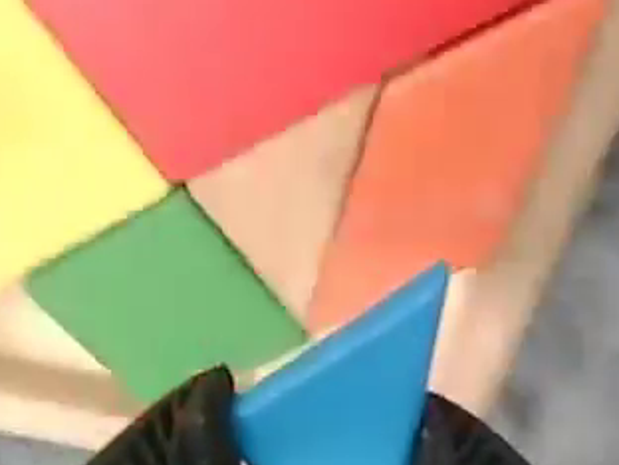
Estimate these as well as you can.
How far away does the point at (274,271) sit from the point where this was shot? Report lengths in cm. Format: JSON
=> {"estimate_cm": 15.9}
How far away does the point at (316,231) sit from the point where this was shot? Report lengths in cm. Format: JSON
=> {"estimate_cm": 15.4}
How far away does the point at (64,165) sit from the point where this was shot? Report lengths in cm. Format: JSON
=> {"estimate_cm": 14.6}
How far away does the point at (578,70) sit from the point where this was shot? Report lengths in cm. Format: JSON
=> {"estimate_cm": 13.2}
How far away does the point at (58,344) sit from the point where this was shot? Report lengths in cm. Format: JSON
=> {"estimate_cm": 17.5}
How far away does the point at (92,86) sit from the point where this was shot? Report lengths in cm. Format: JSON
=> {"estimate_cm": 13.9}
